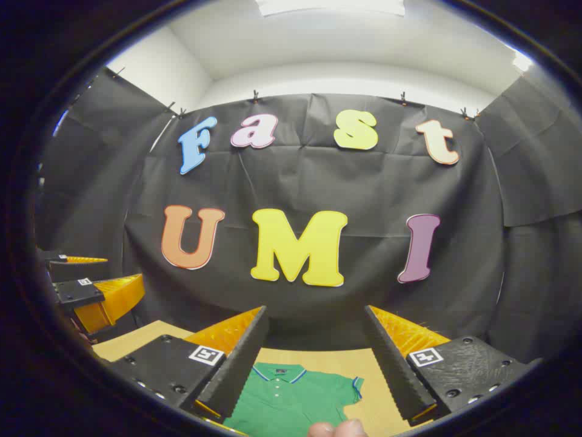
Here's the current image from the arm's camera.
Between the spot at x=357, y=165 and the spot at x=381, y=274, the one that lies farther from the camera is the spot at x=357, y=165.
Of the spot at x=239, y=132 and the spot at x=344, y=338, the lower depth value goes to the spot at x=344, y=338.
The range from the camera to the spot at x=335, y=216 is 0.710 m.
